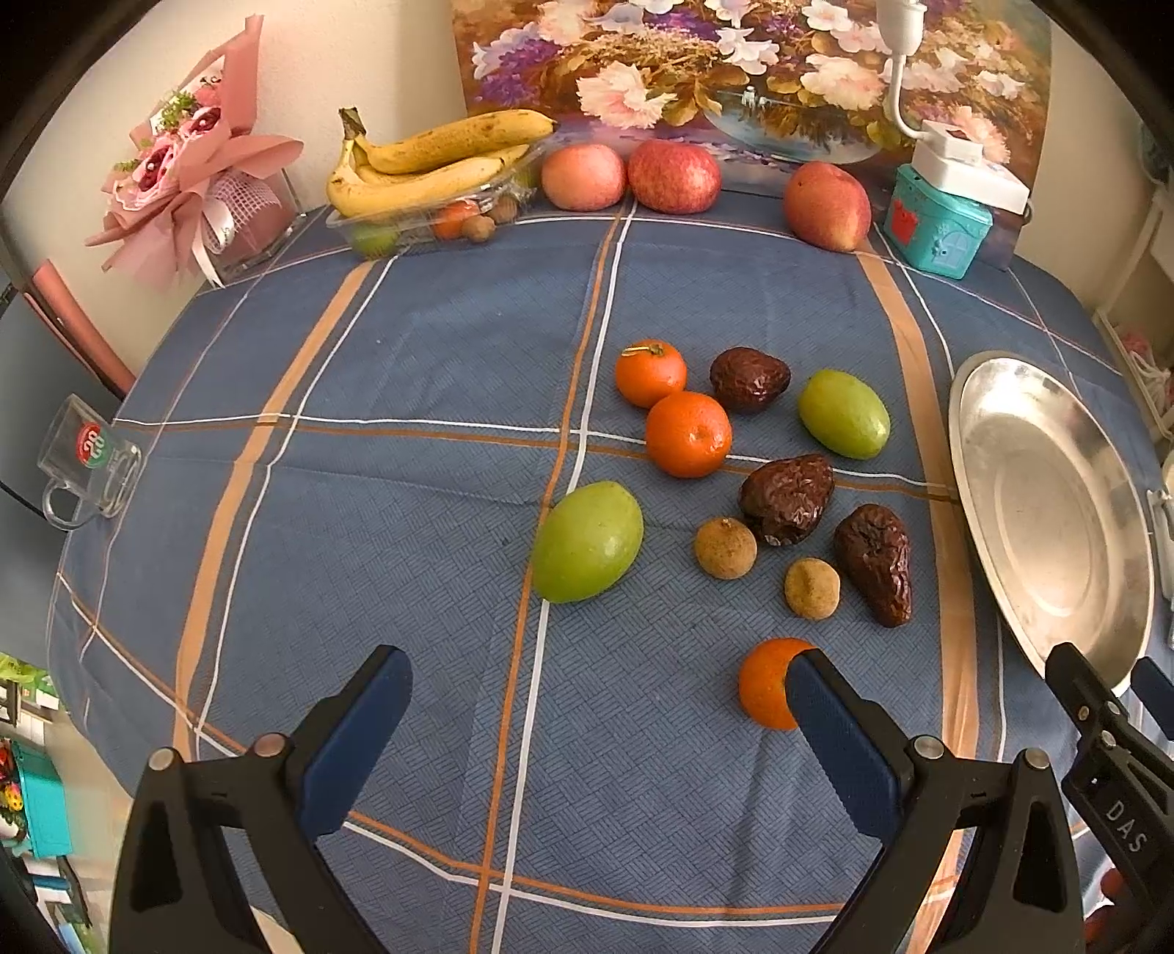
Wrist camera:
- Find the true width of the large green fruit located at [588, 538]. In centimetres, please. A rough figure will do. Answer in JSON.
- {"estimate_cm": 4}
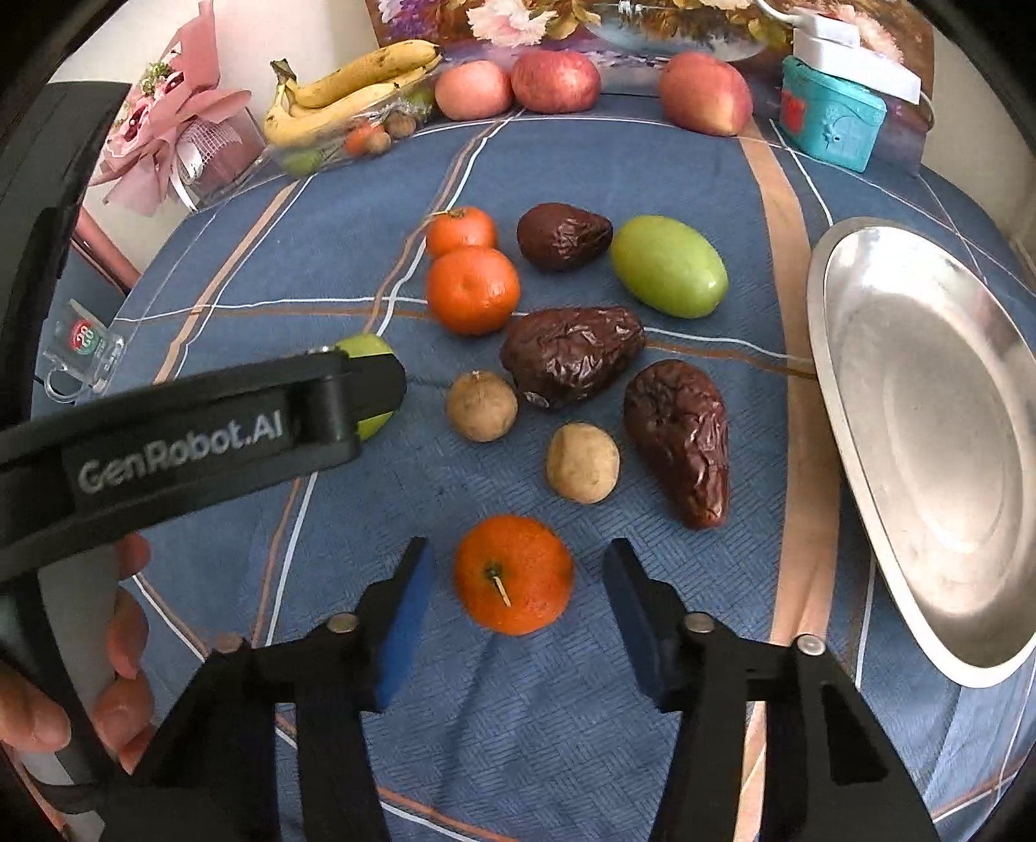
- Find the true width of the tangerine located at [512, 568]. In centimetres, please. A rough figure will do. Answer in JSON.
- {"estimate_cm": 4}
